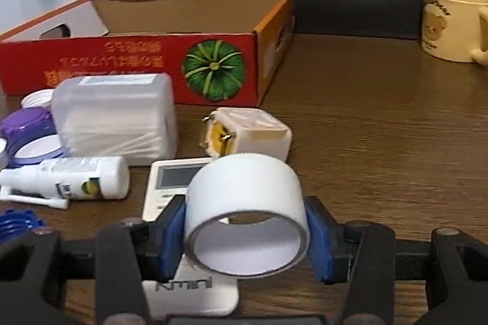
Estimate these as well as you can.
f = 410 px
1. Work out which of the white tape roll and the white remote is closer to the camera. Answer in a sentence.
Weighing the white tape roll against the white remote for camera distance, the nearer is the white tape roll.
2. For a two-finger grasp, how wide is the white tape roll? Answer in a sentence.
In reality, the white tape roll is 3.7 cm wide.
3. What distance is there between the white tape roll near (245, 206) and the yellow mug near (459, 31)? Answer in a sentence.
Taking depth into account, the white tape roll and the yellow mug are 42.7 cm apart.
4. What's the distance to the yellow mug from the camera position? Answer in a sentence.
The yellow mug sits 43.6 cm from the camera.
